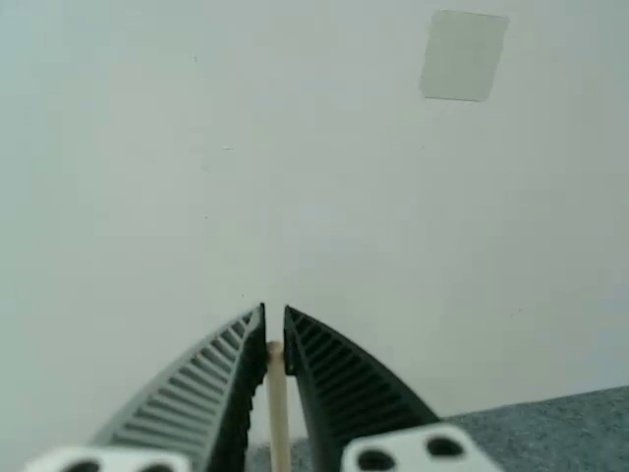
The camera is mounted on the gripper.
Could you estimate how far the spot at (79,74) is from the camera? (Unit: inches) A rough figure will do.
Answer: Roughly 11 in from the viewpoint.
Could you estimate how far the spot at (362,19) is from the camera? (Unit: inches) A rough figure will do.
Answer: Roughly 12 in from the viewpoint.
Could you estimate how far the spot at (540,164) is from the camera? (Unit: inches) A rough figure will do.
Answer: Roughly 14 in from the viewpoint.
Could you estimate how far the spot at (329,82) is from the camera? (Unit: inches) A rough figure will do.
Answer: Roughly 12 in from the viewpoint.
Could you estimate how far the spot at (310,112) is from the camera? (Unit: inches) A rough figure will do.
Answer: Roughly 12 in from the viewpoint.
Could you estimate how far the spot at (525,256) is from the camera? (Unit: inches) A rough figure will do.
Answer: Roughly 16 in from the viewpoint.
